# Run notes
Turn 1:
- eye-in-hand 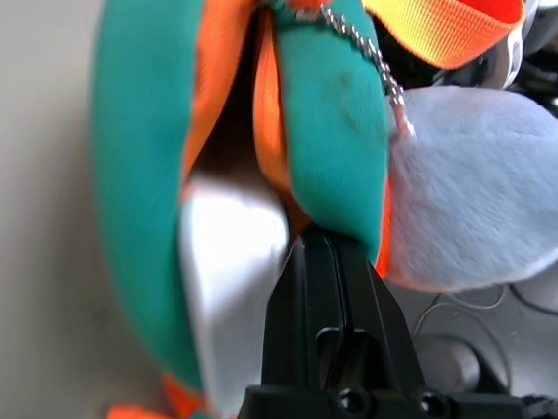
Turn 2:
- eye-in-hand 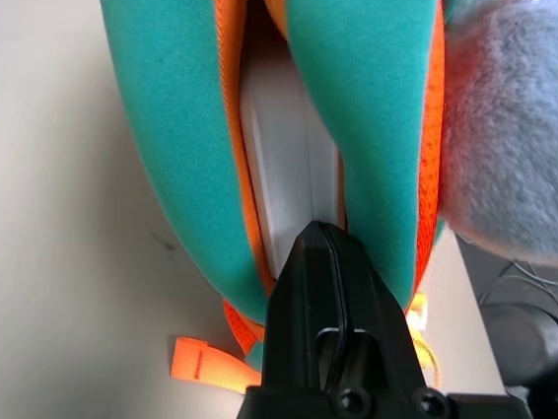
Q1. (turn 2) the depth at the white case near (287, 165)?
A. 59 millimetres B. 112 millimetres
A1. B

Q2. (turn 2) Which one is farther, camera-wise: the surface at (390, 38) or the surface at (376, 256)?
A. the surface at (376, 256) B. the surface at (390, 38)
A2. A

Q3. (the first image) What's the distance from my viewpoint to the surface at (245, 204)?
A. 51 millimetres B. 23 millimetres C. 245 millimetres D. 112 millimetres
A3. D

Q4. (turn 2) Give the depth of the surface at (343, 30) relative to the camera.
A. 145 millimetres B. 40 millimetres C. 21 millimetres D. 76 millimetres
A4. D

